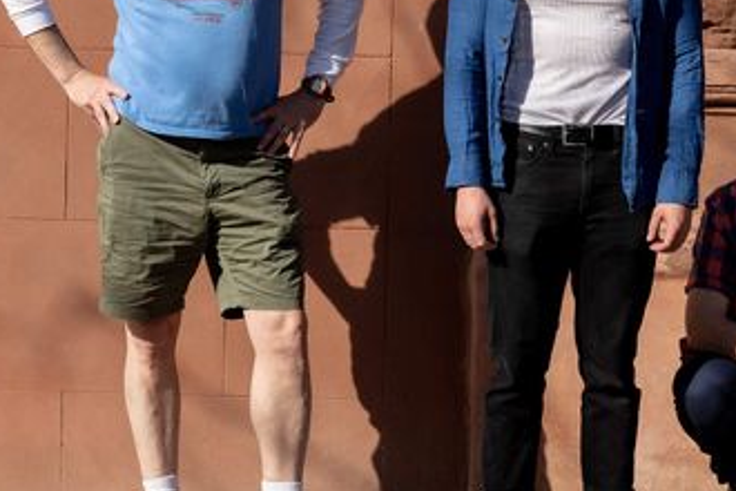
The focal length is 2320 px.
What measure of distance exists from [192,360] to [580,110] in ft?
5.29

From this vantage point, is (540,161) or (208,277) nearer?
(540,161)

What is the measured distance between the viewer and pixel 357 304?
6730 millimetres

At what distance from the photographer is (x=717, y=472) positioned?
619 cm

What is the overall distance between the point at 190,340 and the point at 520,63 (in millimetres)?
1532

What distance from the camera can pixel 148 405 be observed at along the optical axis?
6188mm

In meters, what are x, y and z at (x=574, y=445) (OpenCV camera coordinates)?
(0.58, 0.56, 6.55)

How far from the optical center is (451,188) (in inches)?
226

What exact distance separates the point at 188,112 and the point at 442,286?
112cm

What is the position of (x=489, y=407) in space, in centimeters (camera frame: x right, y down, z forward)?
(31, 41, 587)

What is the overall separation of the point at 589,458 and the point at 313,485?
1188 millimetres

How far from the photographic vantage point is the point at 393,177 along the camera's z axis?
6699 mm

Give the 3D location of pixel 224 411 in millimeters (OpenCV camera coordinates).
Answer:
(-416, 481, 6783)

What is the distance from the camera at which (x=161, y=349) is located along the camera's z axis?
6203mm

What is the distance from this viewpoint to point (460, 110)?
5709 millimetres

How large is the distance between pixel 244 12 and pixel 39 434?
157cm

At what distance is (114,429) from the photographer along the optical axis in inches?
268

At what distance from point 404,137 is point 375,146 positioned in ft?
0.29

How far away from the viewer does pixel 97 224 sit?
675 centimetres

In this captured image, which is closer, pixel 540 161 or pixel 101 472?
pixel 540 161
